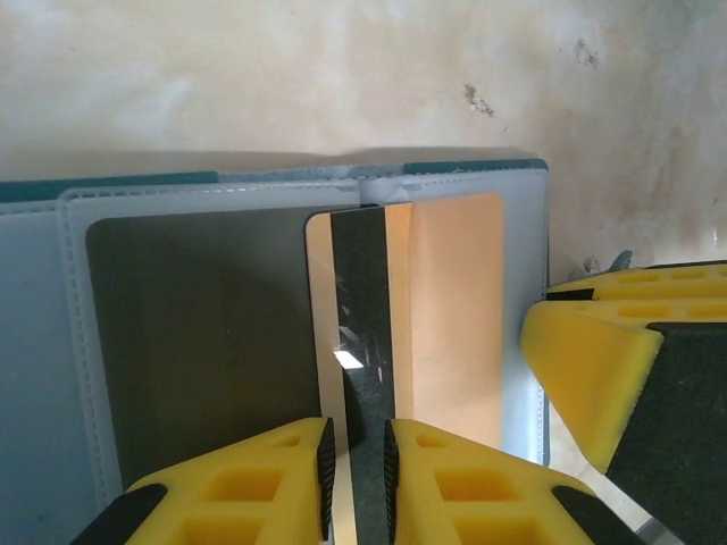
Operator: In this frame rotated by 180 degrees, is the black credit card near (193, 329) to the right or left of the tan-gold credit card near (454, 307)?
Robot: right
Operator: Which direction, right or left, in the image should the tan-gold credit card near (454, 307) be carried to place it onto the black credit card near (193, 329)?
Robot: left
